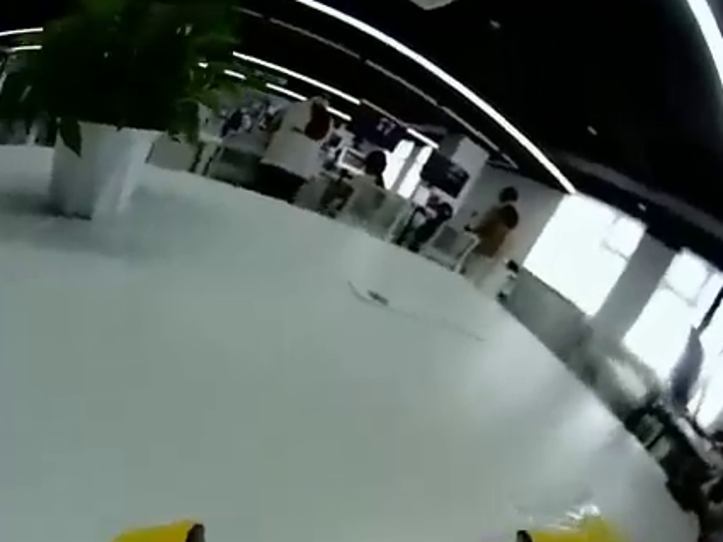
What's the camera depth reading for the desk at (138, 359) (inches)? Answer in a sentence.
The camera sees the desk at (138, 359) at a depth of 8 inches.
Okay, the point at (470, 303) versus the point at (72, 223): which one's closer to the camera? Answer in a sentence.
Measured from the camera, the closer of the point at (470, 303) and the point at (72, 223) is the point at (72, 223).
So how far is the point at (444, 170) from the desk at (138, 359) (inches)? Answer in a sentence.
The segment joining the point at (444, 170) and the desk at (138, 359) has a length of 150 inches.
